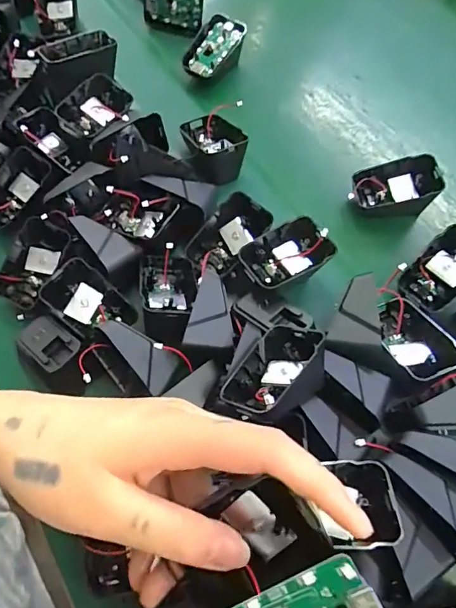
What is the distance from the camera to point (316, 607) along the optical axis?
154mm

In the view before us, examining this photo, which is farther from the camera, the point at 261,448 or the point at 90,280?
the point at 90,280

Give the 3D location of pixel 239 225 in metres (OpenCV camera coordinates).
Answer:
(0.008, -0.065, 0.376)

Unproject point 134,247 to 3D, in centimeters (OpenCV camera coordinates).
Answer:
(-7.6, -4.5, 35.6)

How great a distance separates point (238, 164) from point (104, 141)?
0.121m

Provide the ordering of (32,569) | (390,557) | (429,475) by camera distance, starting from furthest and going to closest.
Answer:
(32,569) > (429,475) > (390,557)

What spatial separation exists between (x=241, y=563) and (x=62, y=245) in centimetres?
26.9

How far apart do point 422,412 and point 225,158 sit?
26.1 centimetres

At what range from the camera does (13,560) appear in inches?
12.38

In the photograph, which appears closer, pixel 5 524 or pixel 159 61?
pixel 5 524

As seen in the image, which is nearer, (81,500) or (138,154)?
(81,500)

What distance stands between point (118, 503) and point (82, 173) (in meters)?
0.291

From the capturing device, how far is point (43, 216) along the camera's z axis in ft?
1.150

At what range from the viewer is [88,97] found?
42.0 cm

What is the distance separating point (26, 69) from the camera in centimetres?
46.3

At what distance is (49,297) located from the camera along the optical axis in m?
0.327

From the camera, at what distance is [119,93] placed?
1.409 feet

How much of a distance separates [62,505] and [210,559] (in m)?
0.062

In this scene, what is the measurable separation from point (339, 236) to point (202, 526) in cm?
32.5

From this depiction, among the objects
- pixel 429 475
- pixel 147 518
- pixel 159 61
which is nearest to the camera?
pixel 147 518

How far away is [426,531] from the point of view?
266 millimetres

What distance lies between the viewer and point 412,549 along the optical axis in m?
0.255

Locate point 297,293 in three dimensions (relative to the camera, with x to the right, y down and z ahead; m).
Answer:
(0.056, -0.009, 0.372)
